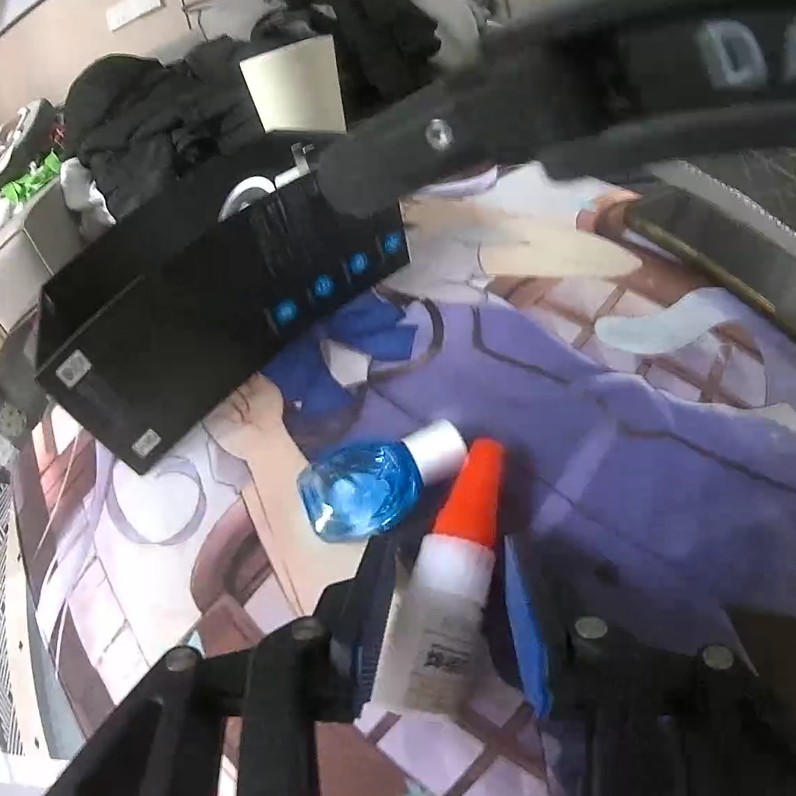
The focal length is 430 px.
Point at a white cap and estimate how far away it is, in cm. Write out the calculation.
Location: (438, 447)
Edges: (416, 463), (463, 439)
Apparent size = √((463 - 416)² + (463 - 439)²) = 53 px
Actual size ≈ 1.7 cm
Distance from the camera = focal length · actual size / apparent size = 430 · 1.7 / 53 = 13.8 cm
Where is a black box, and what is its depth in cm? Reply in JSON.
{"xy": [166, 314], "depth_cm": 13.4}
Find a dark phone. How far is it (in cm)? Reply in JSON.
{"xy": [682, 223], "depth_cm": 21.4}
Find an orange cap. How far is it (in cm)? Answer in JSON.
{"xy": [469, 516], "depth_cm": 11.7}
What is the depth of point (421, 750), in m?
0.10
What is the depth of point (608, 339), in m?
0.18
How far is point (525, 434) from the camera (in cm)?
15.5
